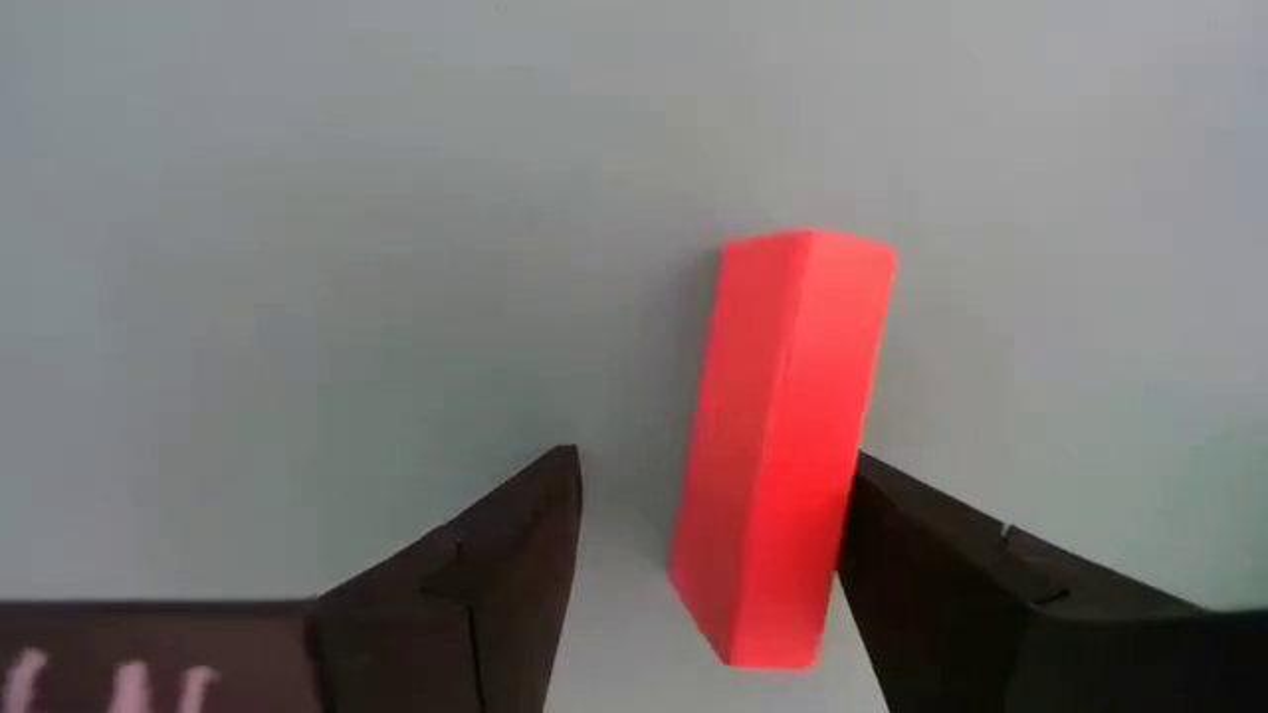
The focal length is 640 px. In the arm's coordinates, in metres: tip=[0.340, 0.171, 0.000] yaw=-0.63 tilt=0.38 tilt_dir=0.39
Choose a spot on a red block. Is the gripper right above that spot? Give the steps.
Red block: pixel (807, 278)
Going straight down, the gripper lands at: (698, 468)
Gap right in the picture ≈ 0.006 m
Gap up in the picture ≈ 0.031 m
Picture right, in the arm's axes = (cos(yaw), sin(yaw)) = (cos(-0.63), sin(-0.63)) = (0.808, -0.589)
Picture up, in the arm's axes = (-sin(yaw), cos(yaw)) = (0.589, 0.808)
Move = gap right × picture right + gap up × picture up = 0.006 × (0.808, -0.589) + 0.031 × (0.589, 0.808) = (0.023, 0.022) m
New position = tip + move = (0.340, 0.171) + (0.023, 0.022) = (0.363, 0.193) m
Distance to move = √(0.023² + 0.022²) = 0.032 m
Lined up (within 0.02 m)? 0.032 ≥ 0.02, so no
